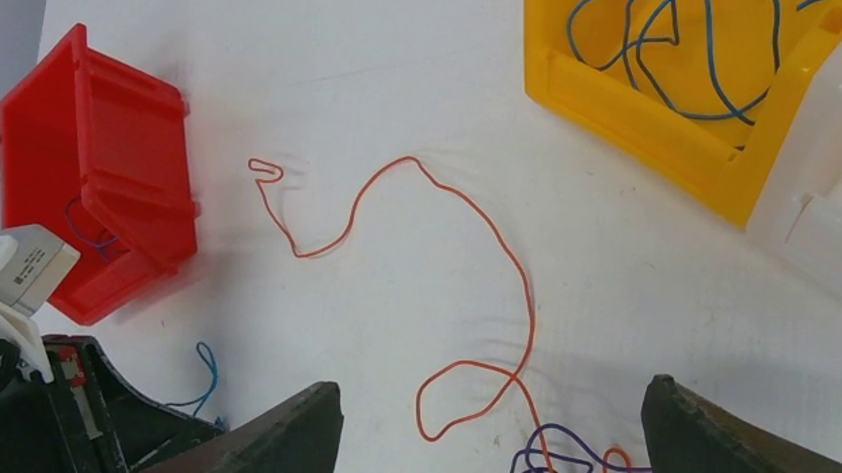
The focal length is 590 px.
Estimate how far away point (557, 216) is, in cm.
29.0
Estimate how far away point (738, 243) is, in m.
0.25
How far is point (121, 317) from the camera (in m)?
0.48
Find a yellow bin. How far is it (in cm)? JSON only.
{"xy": [713, 156], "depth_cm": 21.2}
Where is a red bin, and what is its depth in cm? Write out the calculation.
Location: (91, 115)
Endpoints: (3, 224), (185, 113)
Span in pixels = √((185 - 3)² + (224 - 113)²) = 213 px
Real span ≈ 15.2 cm
Depth = focal length · real span / span in pixels = 590 · 15.2 / 213 = 42.1 cm
